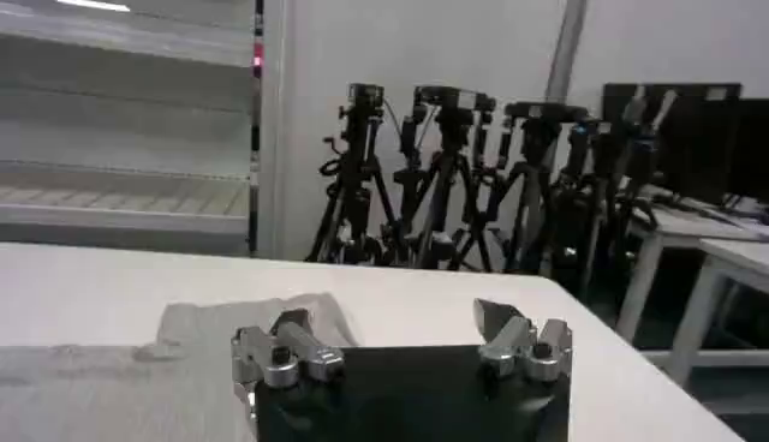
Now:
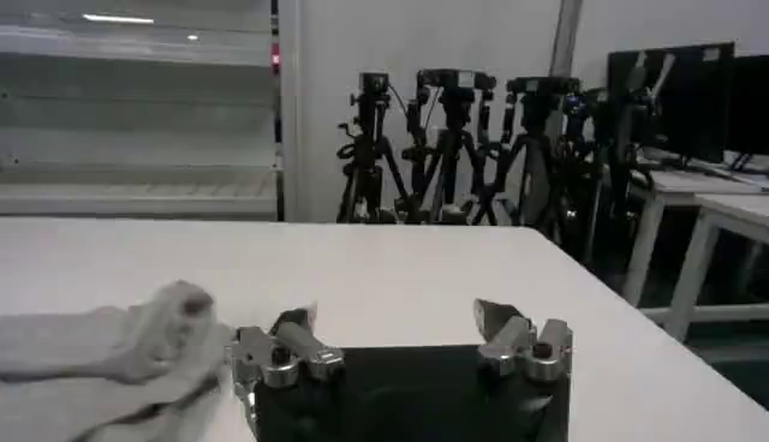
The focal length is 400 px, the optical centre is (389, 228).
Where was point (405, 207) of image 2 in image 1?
[392, 233]
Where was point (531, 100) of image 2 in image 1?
[532, 126]
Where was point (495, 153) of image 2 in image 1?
[489, 179]
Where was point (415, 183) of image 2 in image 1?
[404, 207]
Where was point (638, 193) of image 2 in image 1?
[636, 232]
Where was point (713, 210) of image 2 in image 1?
[720, 257]
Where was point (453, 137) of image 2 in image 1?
[449, 161]
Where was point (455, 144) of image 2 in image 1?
[451, 169]
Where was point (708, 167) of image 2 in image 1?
[700, 207]
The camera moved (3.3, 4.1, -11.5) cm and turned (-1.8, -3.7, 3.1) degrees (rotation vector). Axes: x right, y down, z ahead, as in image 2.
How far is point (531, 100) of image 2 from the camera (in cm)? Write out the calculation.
In image 1: (532, 126)
Lens distortion: small
With the camera's turn undone = (532, 126) rotated by (1.8, 3.7, -3.1) degrees = (557, 101)
Disparity in x = 557 − 531 = 26 px
Pixels from centre = 557 − 389 = 168 px
Depth = (focal length × move right − pixels from centre × move ahead) ÷ disparity = (400 × 3.3 − 168 × (-11.5)) ÷ 26 = (1320 − (-1932)) ÷ 26 = 3252 ÷ 26 = 125.1 cm
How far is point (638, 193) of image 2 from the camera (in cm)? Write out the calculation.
In image 1: (636, 232)
Lens distortion: small
With the camera's turn undone = (636, 232) rotated by (1.8, 3.7, -3.1) degrees = (673, 205)
Disparity in x = 673 − 638 = 35 px
Pixels from centre = 673 − 389 = 284 px
Depth = (focal length × move right − pixels from centre × move ahead) ÷ disparity = (400 × 3.3 − 284 × (-11.5)) ÷ 35 = (1320 − (-3266)) ÷ 35 = 4586 ÷ 35 = 131.0 cm
